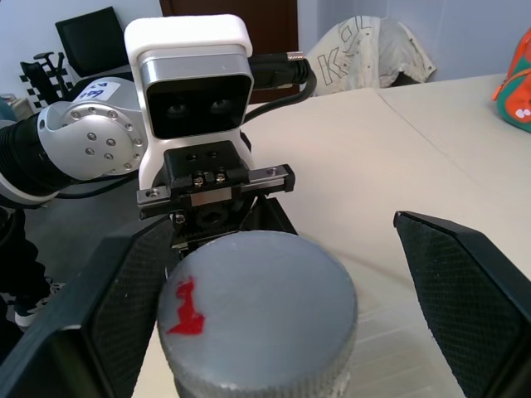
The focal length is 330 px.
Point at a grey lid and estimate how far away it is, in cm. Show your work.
Location: (275, 300)
Endpoints: (158, 314), (357, 314)
Apparent size = 357 - 158 = 199 px
Physical size ≈ 4.4 cm
Depth = focal length · physical size / apparent size = 330 · 4.4 / 199 = 7.3 cm
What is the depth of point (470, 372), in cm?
6.7
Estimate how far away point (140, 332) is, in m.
0.072
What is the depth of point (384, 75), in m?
1.087
